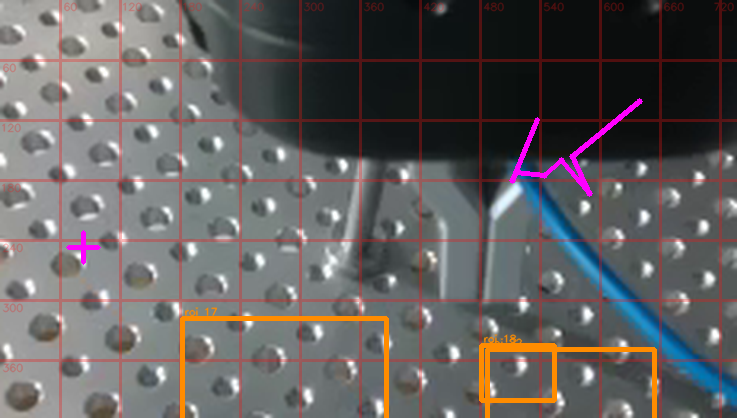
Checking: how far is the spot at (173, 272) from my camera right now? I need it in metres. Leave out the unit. 0.282
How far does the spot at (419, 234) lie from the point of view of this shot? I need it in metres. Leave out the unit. 0.298
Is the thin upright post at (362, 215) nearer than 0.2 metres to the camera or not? Nope
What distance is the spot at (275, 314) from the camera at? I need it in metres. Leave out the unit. 0.278
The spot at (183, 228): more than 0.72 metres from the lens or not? Nope
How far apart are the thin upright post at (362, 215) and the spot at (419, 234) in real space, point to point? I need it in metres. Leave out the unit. 0.034
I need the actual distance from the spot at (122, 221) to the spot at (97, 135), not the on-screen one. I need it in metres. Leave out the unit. 0.033
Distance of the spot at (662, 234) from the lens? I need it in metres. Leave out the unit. 0.309
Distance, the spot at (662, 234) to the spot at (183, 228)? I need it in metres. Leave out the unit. 0.151
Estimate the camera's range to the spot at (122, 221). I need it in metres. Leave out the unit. 0.288
